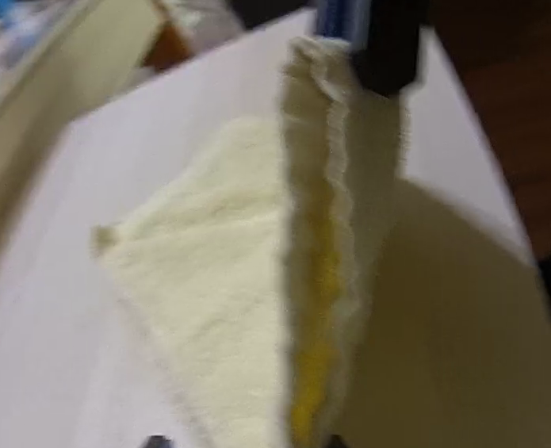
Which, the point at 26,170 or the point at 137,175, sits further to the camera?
the point at 26,170

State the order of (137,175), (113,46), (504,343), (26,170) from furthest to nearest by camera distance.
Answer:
(113,46) > (26,170) > (137,175) > (504,343)

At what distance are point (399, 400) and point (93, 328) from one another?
18.3 cm

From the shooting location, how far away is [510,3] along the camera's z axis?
1916 mm

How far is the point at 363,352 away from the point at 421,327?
0.024 m

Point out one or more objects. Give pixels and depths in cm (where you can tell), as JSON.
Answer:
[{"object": "pale yellow towel", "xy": [240, 291]}, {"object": "white table", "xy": [49, 369], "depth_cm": 30.2}]

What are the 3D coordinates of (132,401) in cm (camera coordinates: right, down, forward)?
(-6.4, 7.9, 25.4)

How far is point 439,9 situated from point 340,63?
87.32 inches

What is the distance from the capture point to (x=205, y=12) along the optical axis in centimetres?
131.8

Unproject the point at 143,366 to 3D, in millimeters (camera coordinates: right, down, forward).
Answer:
(-62, 66, 268)

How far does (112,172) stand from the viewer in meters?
0.457

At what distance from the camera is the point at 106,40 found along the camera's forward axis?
85.5 cm

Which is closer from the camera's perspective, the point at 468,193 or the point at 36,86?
the point at 468,193

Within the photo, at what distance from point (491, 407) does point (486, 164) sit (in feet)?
0.425

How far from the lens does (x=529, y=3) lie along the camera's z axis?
1875mm

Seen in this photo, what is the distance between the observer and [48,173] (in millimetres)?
532

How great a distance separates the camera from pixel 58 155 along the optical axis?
557 millimetres

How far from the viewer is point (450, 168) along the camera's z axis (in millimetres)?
277
